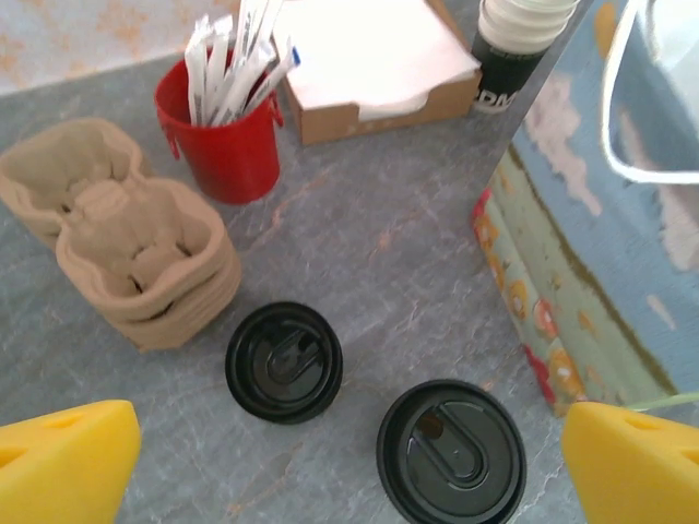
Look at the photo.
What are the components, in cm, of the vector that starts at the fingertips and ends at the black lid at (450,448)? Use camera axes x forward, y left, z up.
(15.5, -6.1, -7.3)
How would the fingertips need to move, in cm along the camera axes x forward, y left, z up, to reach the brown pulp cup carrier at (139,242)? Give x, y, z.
(25.1, 16.7, 5.1)
